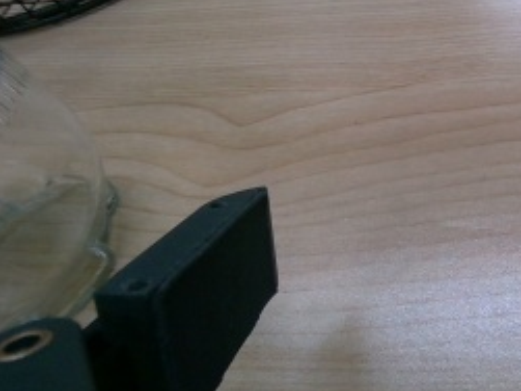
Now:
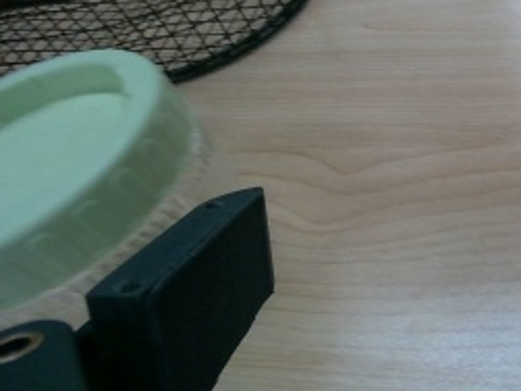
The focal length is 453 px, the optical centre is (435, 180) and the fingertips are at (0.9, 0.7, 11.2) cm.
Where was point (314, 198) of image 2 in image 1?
[204, 156]
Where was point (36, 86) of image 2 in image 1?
out of view
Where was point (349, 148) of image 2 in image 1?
[249, 96]
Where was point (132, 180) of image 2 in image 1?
out of view
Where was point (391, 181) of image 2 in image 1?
[296, 132]
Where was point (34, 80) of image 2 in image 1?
out of view
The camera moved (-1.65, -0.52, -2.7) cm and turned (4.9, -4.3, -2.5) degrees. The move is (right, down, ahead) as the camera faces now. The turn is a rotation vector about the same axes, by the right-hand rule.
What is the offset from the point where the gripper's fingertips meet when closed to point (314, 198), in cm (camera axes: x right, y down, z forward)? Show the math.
In image 1: (204, 156)
Lens distortion: small
With the camera's turn undone = (204, 156) rotated by (-4.9, 4.3, 2.5) degrees = (246, 186)
Parallax in x = 246 − 314 = -68 px
Pixels from centre = 246 − 435 = -189 px
Depth = (focal length × move right − pixels from centre × move ahead) / parallax = (453 × (-1.65) − (-189) × (-2.7)) / (-68) = (-747.45 − 510.3) / (-68) = -1257.75 / (-68) = 18.5 cm
Right of the camera = (x − centre x) × depth / focal length = (314 − 435) × 18.5 / 453 = -4.9 cm
Down from the camera = (y − centre y) × depth / focal length = (198 − 180) × 18.5 / 453 = 0.7 cm
Offset = (right, down, depth) − fingertips = (-4.9, 0.7, 18.5) − (0.9, 0.7, 11.2) = (-5.8, 0.0, 7.3) cm
Between the fingers? no
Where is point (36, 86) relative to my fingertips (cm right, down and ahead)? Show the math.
In image 1: out of view, so can't triangulate
Depth by eye ≈ 13.6 cm
Right of the camera = (x − centre x) × depth / focal length = (36 − 435) × 13.6 / 453 = -12.0 cm
Down from the camera = (y − centre y) × depth / focal length = (86 − 180) × 13.6 / 453 = -2.8 cm
Offset = (right, down, depth) − fingertips = (-12.0, -2.8, 13.6) − (0.9, 0.7, 11.2) = (-12.9, -3.5, 2.4) cm
Between the fingers? no
